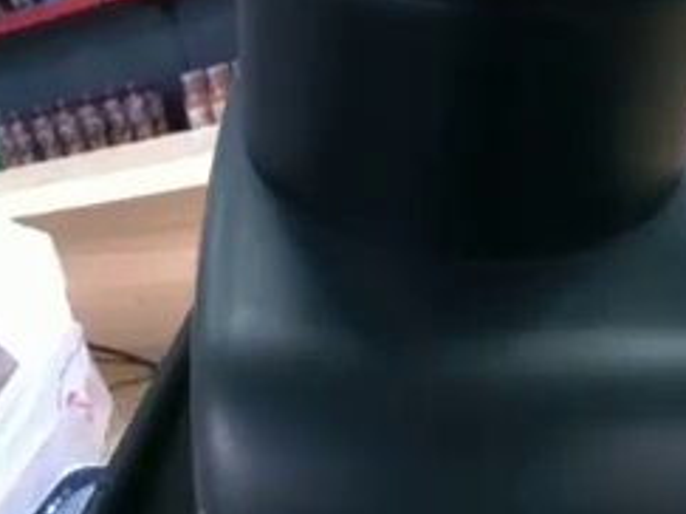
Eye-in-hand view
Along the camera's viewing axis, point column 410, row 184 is 6 centimetres out.
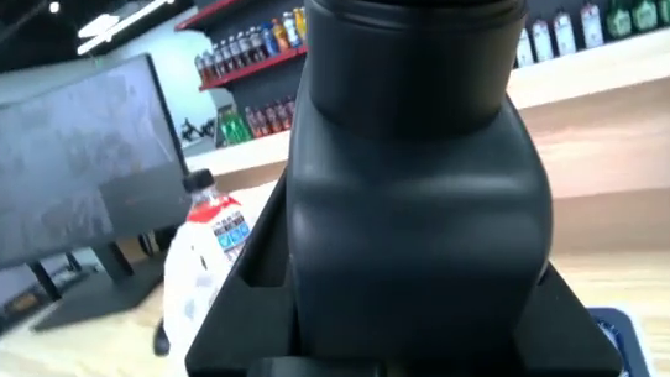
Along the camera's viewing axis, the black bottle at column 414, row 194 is 6 centimetres out.
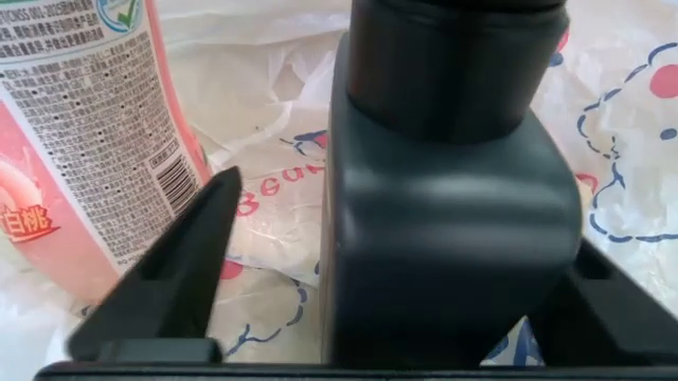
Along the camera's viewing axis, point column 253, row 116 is 23 centimetres out.
